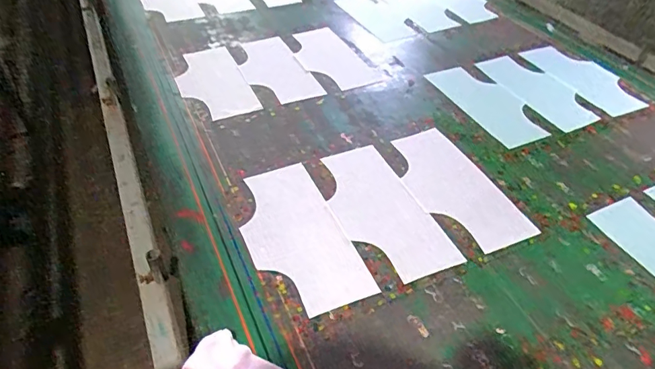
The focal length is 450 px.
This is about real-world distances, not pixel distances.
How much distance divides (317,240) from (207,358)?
0.831 feet

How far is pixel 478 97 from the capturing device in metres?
1.052

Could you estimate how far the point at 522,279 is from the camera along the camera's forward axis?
27.24 inches

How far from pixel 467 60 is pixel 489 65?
6.8cm

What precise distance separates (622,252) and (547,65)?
638 millimetres

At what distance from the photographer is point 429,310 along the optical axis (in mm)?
643

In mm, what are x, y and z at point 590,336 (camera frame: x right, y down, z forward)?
(363, 210, 625)

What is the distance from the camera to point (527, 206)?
0.800 metres

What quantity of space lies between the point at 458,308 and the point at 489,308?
4.7 centimetres

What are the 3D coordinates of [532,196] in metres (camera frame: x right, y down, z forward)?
(0.372, 0.023, 0.821)

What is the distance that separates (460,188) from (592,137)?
1.159ft

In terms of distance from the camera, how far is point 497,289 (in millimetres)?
675

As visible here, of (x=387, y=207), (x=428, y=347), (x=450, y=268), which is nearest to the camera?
(x=428, y=347)

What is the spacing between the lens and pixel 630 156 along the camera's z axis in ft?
2.999

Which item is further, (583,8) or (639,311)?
(583,8)

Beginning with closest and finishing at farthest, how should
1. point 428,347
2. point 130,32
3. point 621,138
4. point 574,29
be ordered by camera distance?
point 428,347 → point 621,138 → point 130,32 → point 574,29

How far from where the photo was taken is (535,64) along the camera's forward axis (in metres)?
1.195

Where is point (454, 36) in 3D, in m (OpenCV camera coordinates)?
(0.379, -0.439, 1.344)

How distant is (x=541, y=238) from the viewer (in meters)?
0.756

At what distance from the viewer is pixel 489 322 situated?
636mm

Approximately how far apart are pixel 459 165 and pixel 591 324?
1.167 feet

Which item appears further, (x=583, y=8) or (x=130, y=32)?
(x=583, y=8)

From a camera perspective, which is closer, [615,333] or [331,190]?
[615,333]
